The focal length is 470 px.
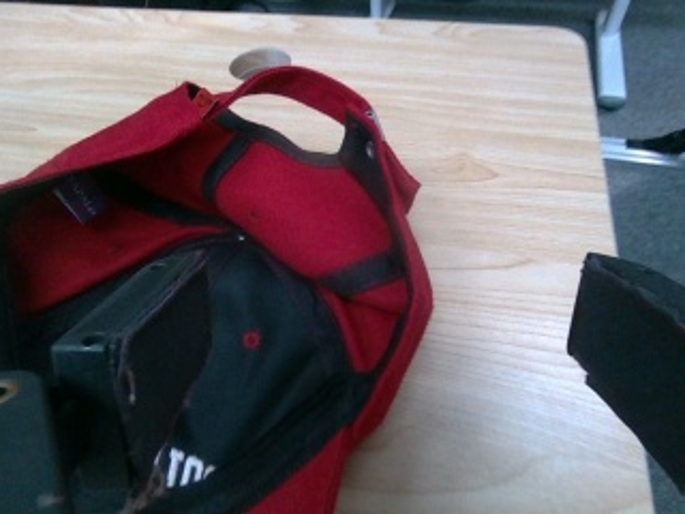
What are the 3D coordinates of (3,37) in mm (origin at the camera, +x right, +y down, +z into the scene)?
(-320, -207, 436)

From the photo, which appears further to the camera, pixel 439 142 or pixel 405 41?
pixel 405 41

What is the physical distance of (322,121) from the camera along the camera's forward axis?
322 millimetres

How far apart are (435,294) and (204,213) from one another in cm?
13.4

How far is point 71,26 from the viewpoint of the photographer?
44.1 cm

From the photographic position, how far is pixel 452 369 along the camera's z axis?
20.5cm

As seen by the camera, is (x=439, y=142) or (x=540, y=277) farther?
(x=439, y=142)

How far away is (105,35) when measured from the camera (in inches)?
16.68

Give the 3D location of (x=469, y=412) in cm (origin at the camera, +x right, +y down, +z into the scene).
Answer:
(5.3, 6.5, 19.3)

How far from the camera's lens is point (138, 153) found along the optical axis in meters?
0.195

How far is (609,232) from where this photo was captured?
0.806 feet

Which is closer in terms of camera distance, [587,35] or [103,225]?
[103,225]

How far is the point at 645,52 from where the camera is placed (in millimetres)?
1420

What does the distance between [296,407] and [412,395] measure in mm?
49

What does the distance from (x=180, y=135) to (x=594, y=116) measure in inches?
10.31

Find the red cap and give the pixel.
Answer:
[298, 202]

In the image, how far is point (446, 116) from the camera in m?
0.315

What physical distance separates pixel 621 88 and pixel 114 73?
132.3 centimetres
